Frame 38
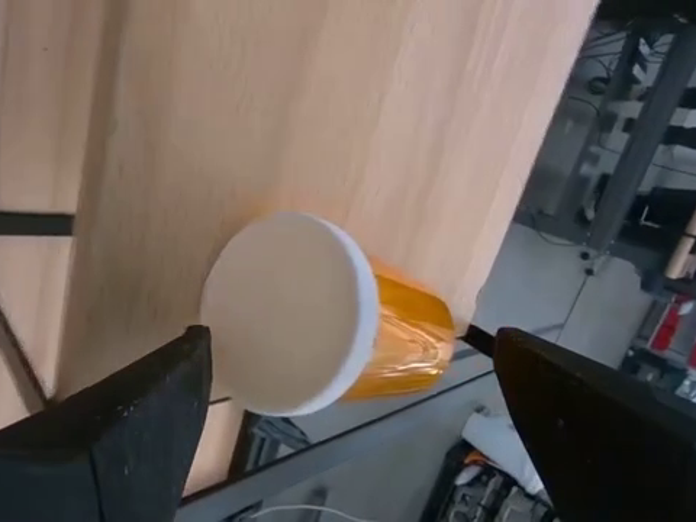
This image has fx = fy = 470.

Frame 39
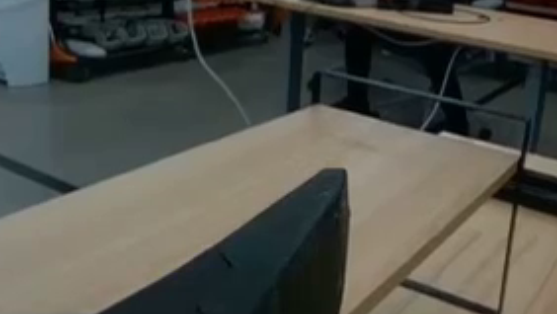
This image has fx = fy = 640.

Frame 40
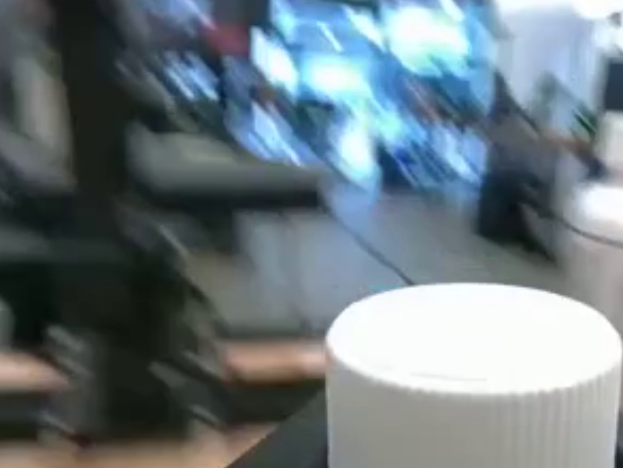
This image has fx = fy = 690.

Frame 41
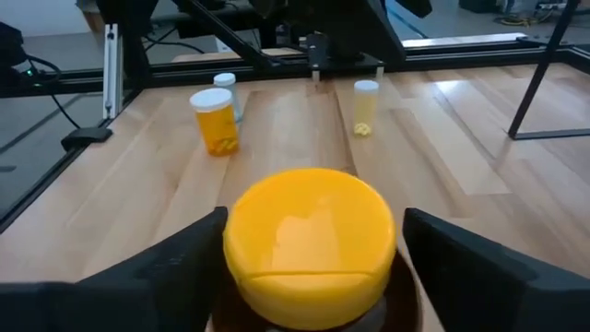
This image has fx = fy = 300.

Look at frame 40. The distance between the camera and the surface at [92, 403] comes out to fifty-five centimetres.
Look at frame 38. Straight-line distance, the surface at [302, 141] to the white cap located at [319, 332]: five centimetres.
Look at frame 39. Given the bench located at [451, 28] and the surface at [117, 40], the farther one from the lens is the surface at [117, 40].
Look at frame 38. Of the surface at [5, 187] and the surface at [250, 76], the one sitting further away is the surface at [5, 187].
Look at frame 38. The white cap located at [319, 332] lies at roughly ten centimetres from the camera.
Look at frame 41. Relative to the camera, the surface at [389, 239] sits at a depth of eight centimetres.
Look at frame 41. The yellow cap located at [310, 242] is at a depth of eight centimetres.
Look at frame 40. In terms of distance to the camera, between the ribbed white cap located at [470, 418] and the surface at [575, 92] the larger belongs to the surface at [575, 92].
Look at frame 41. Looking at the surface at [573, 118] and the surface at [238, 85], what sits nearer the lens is the surface at [573, 118].
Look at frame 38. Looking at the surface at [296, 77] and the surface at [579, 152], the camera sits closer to the surface at [296, 77].
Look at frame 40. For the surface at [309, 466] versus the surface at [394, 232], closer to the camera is the surface at [309, 466].
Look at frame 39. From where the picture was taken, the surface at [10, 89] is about three hundred eighty-two centimetres away.
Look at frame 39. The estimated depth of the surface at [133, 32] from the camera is four hundred thirty-two centimetres.
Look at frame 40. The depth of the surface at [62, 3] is forty-seven centimetres.
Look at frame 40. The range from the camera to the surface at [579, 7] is four hundred seventy-two centimetres.
